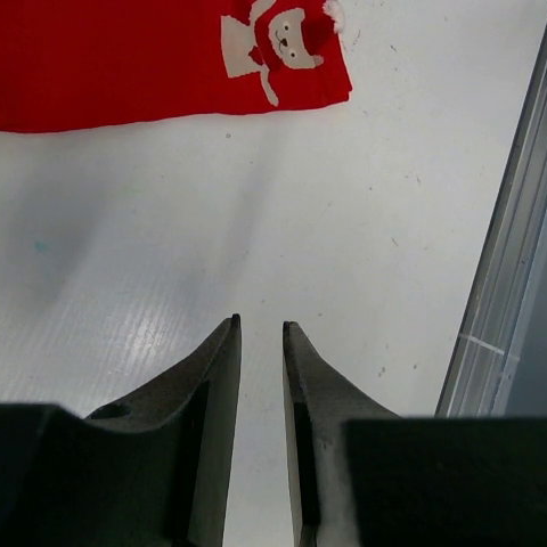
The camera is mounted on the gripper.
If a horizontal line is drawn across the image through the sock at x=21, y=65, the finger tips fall below it.
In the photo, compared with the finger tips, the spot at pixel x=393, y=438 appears lower.
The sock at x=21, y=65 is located 18 cm from the end effector's fingertips.
